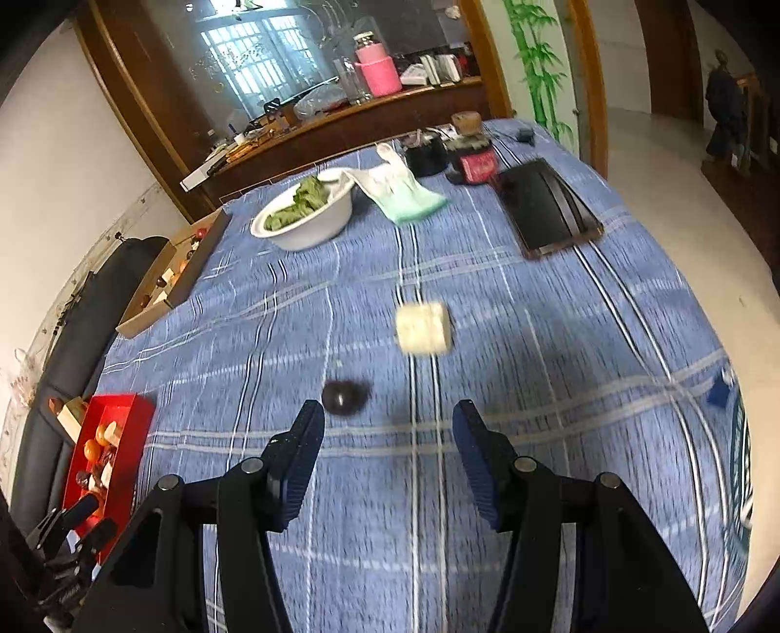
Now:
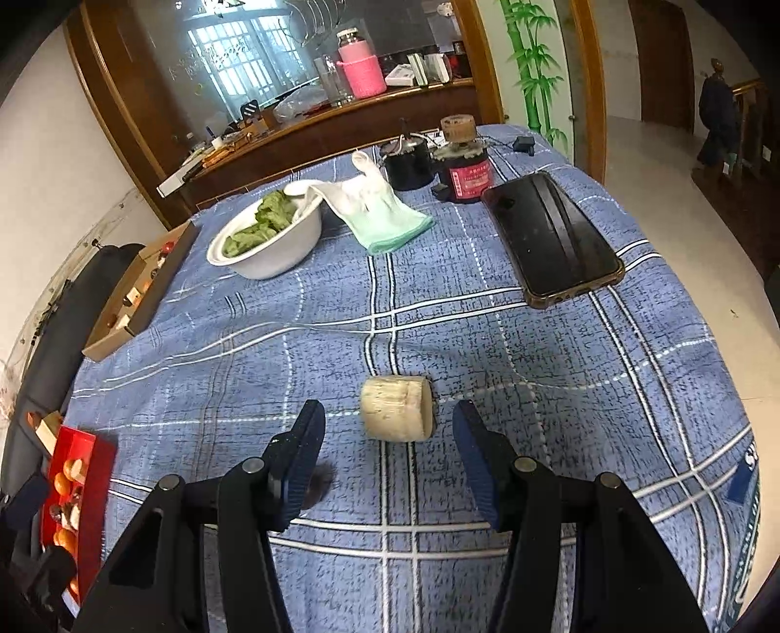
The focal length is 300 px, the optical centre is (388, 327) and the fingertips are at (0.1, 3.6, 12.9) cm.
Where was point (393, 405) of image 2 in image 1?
[421, 320]
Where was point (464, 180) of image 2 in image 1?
[473, 167]
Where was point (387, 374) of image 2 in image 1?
[415, 304]
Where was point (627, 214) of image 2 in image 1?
[611, 190]
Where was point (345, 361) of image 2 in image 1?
[380, 302]
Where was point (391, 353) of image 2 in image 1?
[417, 294]
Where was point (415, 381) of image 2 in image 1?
[437, 305]
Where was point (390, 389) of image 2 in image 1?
[417, 311]
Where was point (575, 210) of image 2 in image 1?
[566, 187]
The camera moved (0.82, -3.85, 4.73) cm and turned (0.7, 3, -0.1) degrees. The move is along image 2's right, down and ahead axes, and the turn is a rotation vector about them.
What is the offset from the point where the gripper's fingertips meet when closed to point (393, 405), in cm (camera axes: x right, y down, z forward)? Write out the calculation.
In image 1: (421, 320)
Lens distortion: small
Without the rotation = (421, 320) rotated by (-0.7, -3, 0.1) degrees = (405, 324)
Disparity in y = 324 - 405 = -81 px
Pixels from centre = 324 - 327 = -3 px
Depth = (focal length · move down - pixels from centre · move ahead) / disparity = (300 · (-3.85) - (-3) · 4.73) / (-81) = (-1155 - (-14.19)) / (-81) = -1140.81 / (-81) = 14.1 cm
Right of the camera = (x - centre x) · depth / focal length = (393 - 388) · 14.1 / 300 = 0.2 cm
Down from the camera = (y - centre y) · depth / focal length = (405 - 327) · 14.1 / 300 = 3.7 cm
From the fingertips = (right, down, depth) - fingertips = (0.2, 3.7, 14.1) - (0.1, 3.6, 12.9) = (0.1, 0.1, 1.2) cm
If I closed now, would that point be between the fingertips? maybe
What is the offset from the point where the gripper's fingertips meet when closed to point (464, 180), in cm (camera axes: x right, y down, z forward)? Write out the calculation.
In image 1: (473, 167)
Lens distortion: too large to triangulate
Depth ≈ 26.2 cm
Right of the camera ≈ 7.5 cm
Down from the camera ≈ -14.5 cm
From the fingertips = (right, down, depth) - fingertips = (7.5, -14.5, 26.2) - (0.1, 3.6, 12.9) = (7.4, -18.1, 13.3) cm
If I closed now, would that point be between the fingertips? no
